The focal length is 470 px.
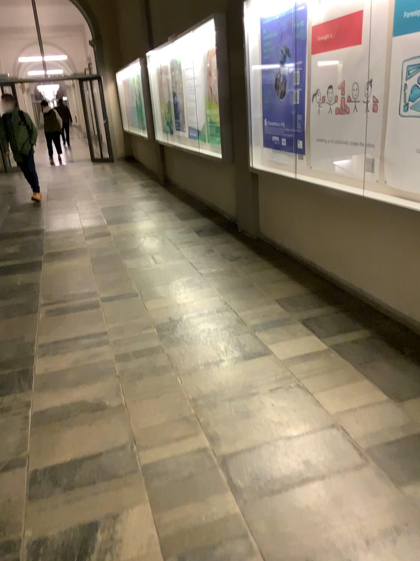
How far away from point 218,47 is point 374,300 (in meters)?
3.23

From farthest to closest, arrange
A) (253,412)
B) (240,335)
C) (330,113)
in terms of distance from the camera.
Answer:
(330,113), (240,335), (253,412)

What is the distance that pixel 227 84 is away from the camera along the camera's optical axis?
15.5 feet

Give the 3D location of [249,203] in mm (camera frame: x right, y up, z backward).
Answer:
(406, 788, -4784)

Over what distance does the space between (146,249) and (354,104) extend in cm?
249

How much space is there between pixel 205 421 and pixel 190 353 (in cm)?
66

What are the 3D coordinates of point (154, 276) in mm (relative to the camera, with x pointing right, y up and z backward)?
(-473, 37, -4015)

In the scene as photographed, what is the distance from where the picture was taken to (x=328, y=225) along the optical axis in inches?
141

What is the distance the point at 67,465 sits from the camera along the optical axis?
1965mm

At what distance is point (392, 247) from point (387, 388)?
0.95 m

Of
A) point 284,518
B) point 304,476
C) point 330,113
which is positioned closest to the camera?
point 284,518

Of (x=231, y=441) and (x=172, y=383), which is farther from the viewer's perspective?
(x=172, y=383)

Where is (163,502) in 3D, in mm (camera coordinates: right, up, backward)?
(-172, -829, -1753)

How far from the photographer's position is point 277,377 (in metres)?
2.49

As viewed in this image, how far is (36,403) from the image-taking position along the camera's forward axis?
240cm

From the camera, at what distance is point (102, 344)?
296 cm

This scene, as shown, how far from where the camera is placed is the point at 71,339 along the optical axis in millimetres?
3046

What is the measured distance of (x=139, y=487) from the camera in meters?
1.83

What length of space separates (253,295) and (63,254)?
7.35ft

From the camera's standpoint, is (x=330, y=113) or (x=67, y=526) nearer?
(x=67, y=526)

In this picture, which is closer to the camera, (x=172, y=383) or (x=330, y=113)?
(x=172, y=383)

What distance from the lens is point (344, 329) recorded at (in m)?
2.97

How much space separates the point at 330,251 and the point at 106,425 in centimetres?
220
